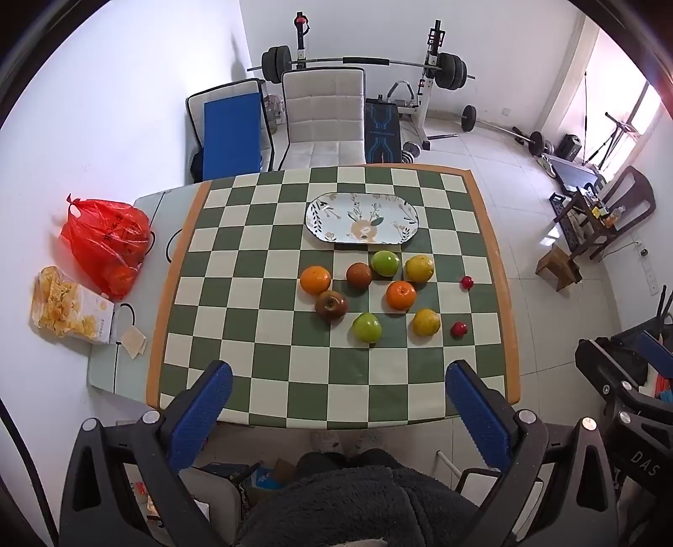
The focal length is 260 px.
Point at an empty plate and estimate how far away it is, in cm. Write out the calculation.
Position in the image: (362, 219)
Opposite edges: (304, 217), (419, 220)
Size in the image = sqrt((419 - 304)**2 + (220 - 217)**2) = 115 px
Physical size ~ 28.5 cm
Distance = focal length * physical size / size in the image = 260 * 28.5 / 115 = 64.4 cm
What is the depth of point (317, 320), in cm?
53.8
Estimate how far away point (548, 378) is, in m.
1.089
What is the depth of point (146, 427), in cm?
6.1
